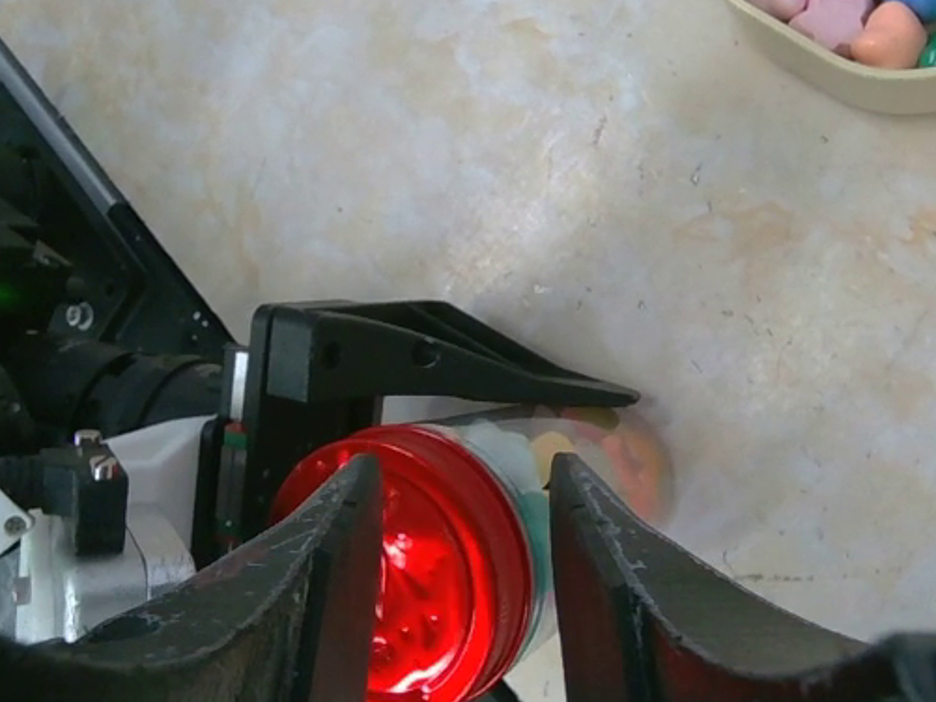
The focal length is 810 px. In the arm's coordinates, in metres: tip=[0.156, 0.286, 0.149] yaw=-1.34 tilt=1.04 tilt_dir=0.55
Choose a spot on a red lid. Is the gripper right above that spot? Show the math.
Red lid: pixel (456, 553)
Where the gripper would land: (658, 453)
Gap right in the picture ≈ -0.009 m
Gap up in the picture ≈ -0.018 m
Picture right, in the arm's axes = (cos(yaw), sin(yaw)) = (cos(-1.34), sin(-1.34)) = (0.229, -0.973)
Picture up, in the arm's axes = (-sin(yaw), cos(yaw)) = (0.973, 0.229)
Move = gap right × picture right + gap up × picture up = -0.009 × (0.229, -0.973) + (-0.018) × (0.973, 0.229) = (-0.020, 0.005) m
Goal = tip + move = (0.156, 0.286) + (-0.020, 0.005) = (0.136, 0.291) m
Length of the move = √((-0.020)² + 0.005²) = 0.021 m
Lined up (within 0.02 m)? 0.021 ≥ 0.02, so no
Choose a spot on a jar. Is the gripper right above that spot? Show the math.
Jar: pixel (462, 465)
Where the gripper would land: (658, 453)
Gap right in the picture ≈ -0.013 m
Gap up in the picture ≈ -0.001 m
Picture right, in the arm's axes = (cos(yaw), sin(yaw)) = (cos(-1.34), sin(-1.34)) = (0.229, -0.973)
Picture up, in the arm's axes = (-sin(yaw), cos(yaw)) = (0.973, 0.229)
Move = gap right × picture right + gap up × picture up = -0.013 × (0.229, -0.973) + (-0.001) × (0.973, 0.229) = (-0.004, 0.012) m
Goal = tip + move = (0.156, 0.286) + (-0.004, 0.012) = (0.152, 0.298) m
Length of the move = √((-0.004)² + 0.012²) = 0.013 m
Lined up (within 0.02 m)? 0.013 < 0.02, so yes
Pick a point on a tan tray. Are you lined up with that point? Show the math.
Tan tray: pixel (935, 90)
Where the gripper would land: (658, 453)
Gap right in the picture ≈ 0.083 m
Gap up in the picture ≈ 0.097 m
Picture right, in the arm's axes = (cos(yaw), sin(yaw)) = (cos(-1.34), sin(-1.34)) = (0.229, -0.973)
Picture up, in the arm's axes = (-sin(yaw), cos(yaw)) = (0.973, 0.229)
Move = gap right × picture right + gap up × picture up = 0.083 × (0.229, -0.973) + 0.097 × (0.973, 0.229) = (0.113, -0.059) m
Goal = tip + move = (0.156, 0.286) + (0.113, -0.059) = (0.269, 0.227) m
Length of the move = √(0.113² + (-0.059)²) = 0.127 m
Lined up (within 0.02 m)? 0.127 ≥ 0.02, so no
